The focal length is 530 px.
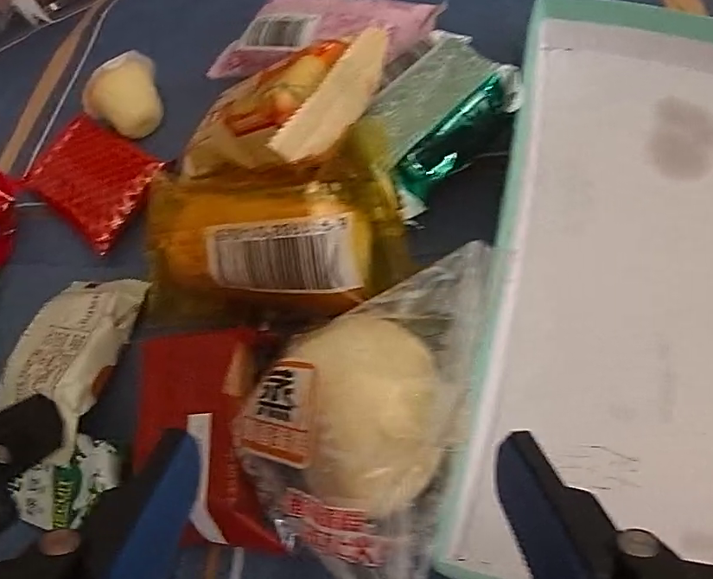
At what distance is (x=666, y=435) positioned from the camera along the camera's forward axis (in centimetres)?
14.5

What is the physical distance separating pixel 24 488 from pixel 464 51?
9.39 inches

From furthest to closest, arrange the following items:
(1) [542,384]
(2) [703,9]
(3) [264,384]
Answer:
1. (2) [703,9]
2. (1) [542,384]
3. (3) [264,384]

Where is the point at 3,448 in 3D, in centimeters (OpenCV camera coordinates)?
(-9.0, 4.0, 11.0)

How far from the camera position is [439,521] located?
0.129 meters

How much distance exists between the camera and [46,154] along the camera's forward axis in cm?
29.0

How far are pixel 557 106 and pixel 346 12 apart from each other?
106mm

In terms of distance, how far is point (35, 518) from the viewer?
0.535 ft

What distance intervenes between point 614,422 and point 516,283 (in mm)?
59

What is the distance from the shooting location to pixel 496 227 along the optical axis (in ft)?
0.631

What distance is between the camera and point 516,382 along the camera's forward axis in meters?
0.166

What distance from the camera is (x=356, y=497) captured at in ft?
0.386

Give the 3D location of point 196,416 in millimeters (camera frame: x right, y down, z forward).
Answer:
(-52, 42, 165)

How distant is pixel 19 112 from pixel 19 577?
0.393 meters

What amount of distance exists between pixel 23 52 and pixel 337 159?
1.357 ft

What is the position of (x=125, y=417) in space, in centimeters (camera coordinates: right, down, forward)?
(-9.3, 5.2, 19.7)

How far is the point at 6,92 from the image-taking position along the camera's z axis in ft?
1.192

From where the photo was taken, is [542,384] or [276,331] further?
[276,331]

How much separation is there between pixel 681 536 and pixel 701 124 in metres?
0.164

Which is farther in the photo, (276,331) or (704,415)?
(276,331)

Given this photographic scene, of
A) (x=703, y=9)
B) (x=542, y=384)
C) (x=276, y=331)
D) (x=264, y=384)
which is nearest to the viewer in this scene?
(x=264, y=384)

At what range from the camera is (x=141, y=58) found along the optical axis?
0.863 feet
